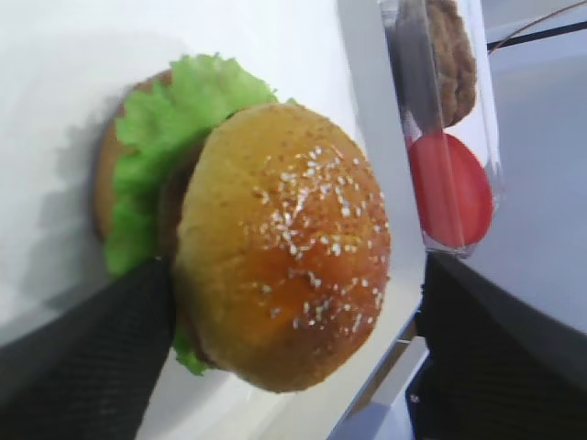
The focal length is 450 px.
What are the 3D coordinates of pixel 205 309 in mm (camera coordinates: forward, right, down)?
(116, -23, 28)

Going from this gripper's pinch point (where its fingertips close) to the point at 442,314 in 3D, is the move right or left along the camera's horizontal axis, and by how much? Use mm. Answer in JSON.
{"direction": "right", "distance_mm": 34}

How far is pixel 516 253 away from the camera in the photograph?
1.59 metres

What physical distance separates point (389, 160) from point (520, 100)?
1.32 m

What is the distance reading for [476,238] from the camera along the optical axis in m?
0.30

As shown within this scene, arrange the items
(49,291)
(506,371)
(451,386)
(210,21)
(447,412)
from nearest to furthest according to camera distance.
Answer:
1. (506,371)
2. (451,386)
3. (49,291)
4. (210,21)
5. (447,412)

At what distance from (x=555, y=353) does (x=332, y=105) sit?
0.706ft

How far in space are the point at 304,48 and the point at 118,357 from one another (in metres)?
0.20

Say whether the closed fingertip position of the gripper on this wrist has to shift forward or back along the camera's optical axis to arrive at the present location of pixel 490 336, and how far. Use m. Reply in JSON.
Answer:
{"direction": "back", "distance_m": 0.036}

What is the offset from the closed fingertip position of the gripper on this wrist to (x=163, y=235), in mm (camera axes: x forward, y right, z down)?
(12, -40, -17)

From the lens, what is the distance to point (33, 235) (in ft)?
0.43

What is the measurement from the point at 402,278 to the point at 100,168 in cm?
22.7

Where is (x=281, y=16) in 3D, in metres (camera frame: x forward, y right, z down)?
(0.233, -0.007, -0.094)

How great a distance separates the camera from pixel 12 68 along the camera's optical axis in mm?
130

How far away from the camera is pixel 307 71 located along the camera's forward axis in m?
0.25

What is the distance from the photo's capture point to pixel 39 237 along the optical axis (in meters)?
0.13

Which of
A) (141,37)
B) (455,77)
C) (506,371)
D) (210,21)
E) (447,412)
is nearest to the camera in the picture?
(506,371)

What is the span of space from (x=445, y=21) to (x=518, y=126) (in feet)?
4.34

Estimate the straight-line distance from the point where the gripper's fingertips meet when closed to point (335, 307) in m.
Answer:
0.01

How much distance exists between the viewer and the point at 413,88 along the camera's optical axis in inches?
11.43

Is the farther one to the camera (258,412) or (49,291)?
(258,412)

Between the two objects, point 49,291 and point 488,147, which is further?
point 488,147

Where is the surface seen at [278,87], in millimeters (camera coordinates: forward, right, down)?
(228, -8, -57)

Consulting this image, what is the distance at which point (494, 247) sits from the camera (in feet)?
5.38

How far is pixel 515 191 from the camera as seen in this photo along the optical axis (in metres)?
1.52

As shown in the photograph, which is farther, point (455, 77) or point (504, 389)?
point (455, 77)

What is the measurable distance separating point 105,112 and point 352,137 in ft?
0.55
